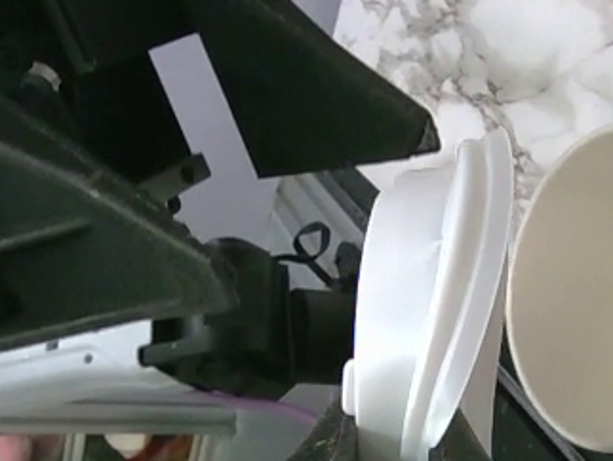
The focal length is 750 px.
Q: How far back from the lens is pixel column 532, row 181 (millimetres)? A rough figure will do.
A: 377 millimeters.
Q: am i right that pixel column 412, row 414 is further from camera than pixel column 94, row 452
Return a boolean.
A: False
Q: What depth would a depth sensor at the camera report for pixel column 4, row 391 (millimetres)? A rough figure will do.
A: 483 millimeters.
